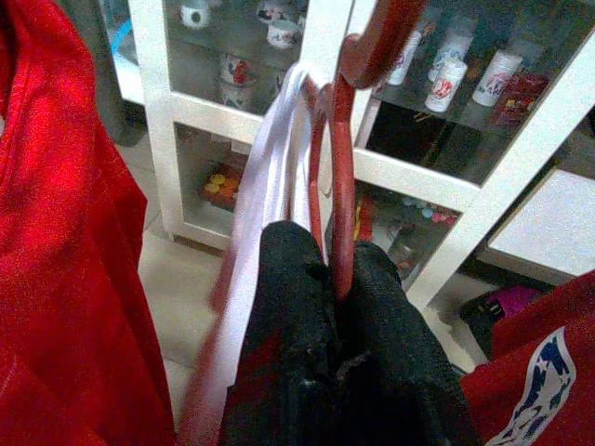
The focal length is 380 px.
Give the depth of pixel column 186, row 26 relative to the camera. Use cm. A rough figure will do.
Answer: 69 centimetres
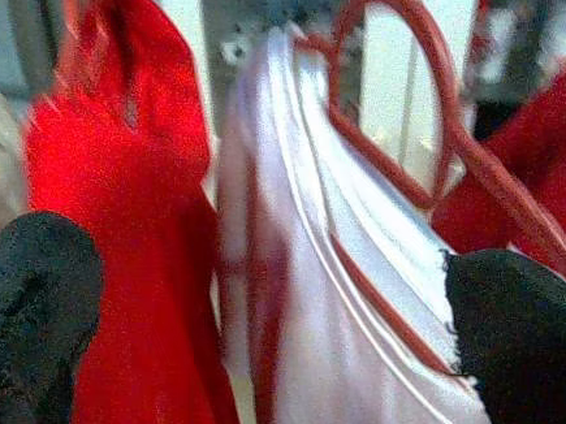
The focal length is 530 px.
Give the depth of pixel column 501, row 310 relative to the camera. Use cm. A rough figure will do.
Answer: 9 centimetres
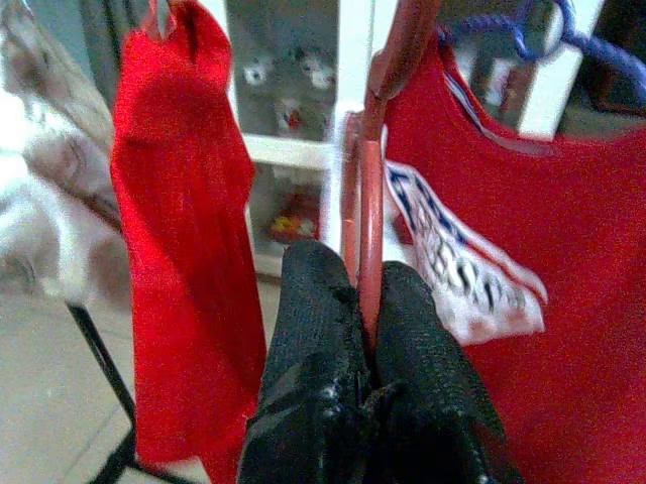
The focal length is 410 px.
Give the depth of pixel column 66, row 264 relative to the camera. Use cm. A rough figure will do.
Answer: 40 centimetres
